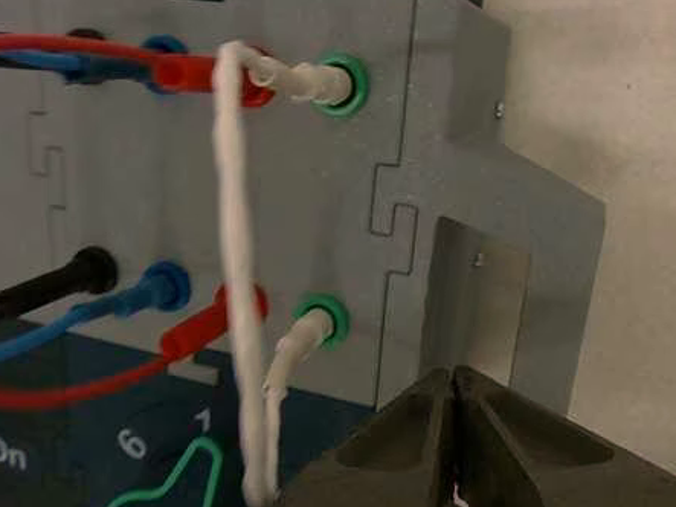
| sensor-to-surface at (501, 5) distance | 16.6 centimeters. |
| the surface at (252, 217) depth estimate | 16.9 centimeters. |
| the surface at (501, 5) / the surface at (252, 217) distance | 8.4 centimeters. |
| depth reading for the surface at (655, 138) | 15.5 centimeters. |
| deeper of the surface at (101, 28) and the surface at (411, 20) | The surface at (101, 28). |
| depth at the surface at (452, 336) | 17.1 centimeters. |
